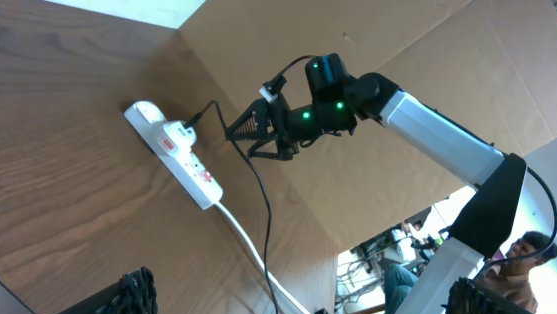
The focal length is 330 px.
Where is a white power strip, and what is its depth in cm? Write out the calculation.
Pixel: (144, 115)
Edge pixels: (139, 101), (220, 197)
Apparent span = √((220 − 139)² + (197 − 101)²) = 126 px
True span ≈ 20.6 cm
Distance = focal length × true span ÷ apparent span = 330 × 20.6 ÷ 126 = 54.0 cm
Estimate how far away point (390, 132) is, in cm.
89.7
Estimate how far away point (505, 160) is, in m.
0.42
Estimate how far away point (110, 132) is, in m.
0.47
